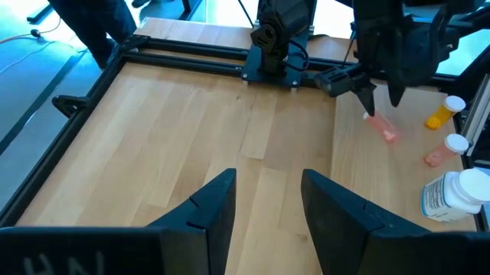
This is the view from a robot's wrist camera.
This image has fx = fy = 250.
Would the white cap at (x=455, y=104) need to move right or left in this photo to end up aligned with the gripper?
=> left
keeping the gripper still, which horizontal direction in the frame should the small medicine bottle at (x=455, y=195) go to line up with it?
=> left
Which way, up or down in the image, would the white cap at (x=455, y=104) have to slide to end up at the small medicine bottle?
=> down
